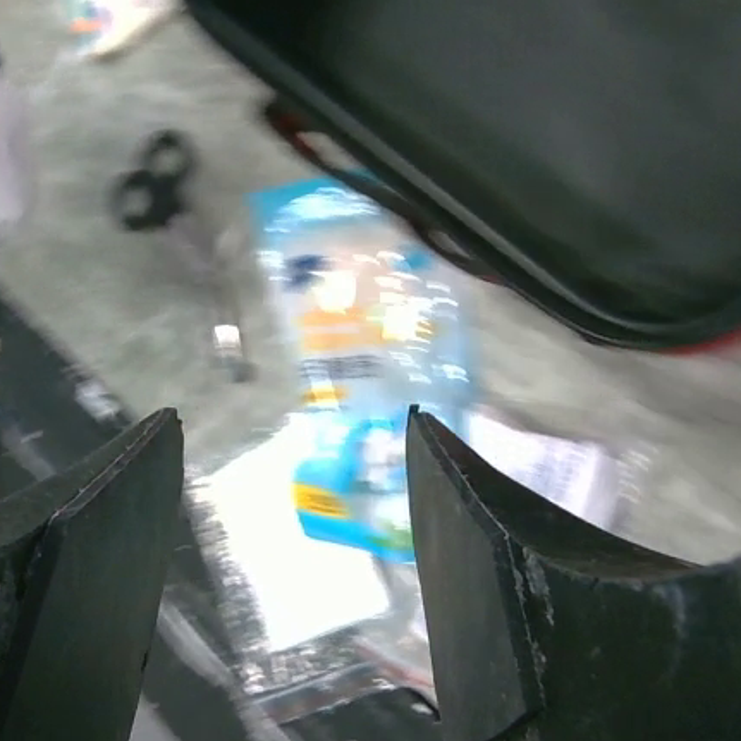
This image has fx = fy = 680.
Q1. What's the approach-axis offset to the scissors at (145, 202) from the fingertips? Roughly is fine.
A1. 9 in along the approach axis.

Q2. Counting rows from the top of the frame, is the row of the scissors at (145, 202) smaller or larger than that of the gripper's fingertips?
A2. The row number is smaller for the scissors at (145, 202).

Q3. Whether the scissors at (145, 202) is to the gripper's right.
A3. Nope

